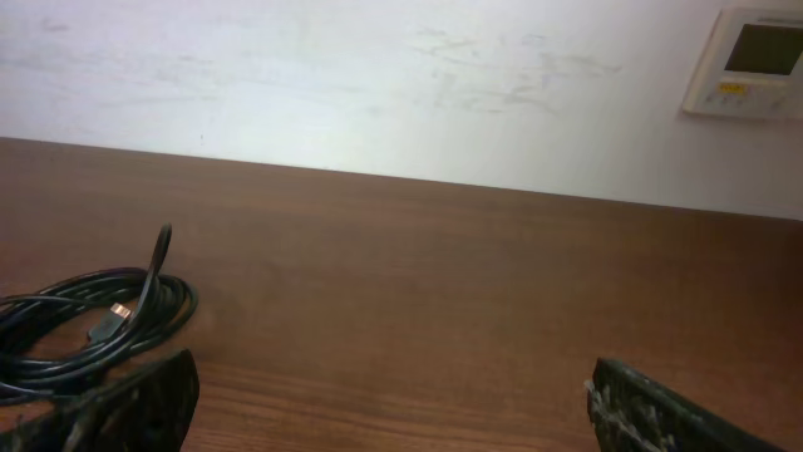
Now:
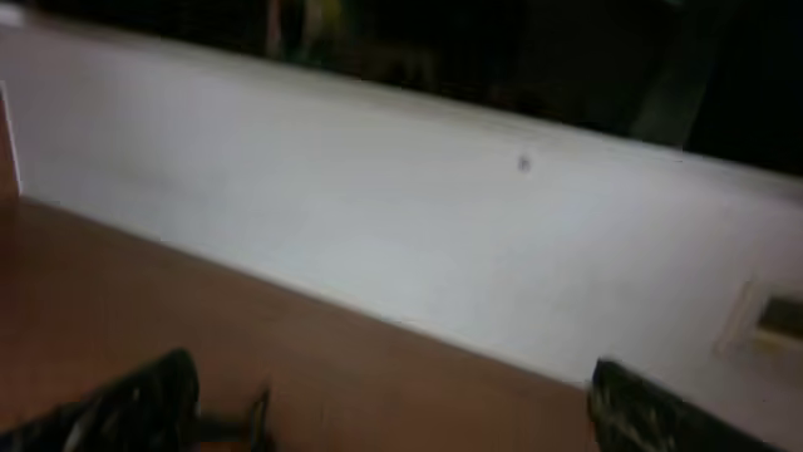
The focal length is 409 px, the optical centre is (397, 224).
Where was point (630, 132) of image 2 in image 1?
out of view
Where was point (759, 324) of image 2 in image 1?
[727, 67]
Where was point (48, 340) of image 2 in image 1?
out of view
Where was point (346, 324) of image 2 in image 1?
[275, 175]
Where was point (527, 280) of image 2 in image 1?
[473, 74]
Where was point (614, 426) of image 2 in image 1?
on the gripper
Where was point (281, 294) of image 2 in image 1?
[189, 160]
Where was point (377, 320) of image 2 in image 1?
[311, 167]
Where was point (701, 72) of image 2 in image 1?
out of view
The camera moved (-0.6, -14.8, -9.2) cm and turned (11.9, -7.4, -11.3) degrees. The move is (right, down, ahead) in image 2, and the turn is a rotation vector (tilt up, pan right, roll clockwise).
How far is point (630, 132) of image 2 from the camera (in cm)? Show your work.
Same point in image 1: out of view, so can't triangulate
Estimated depth: about 57.0 cm
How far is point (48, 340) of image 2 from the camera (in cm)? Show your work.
Same point in image 1: out of view, so can't triangulate
Estimated depth: about 54.3 cm
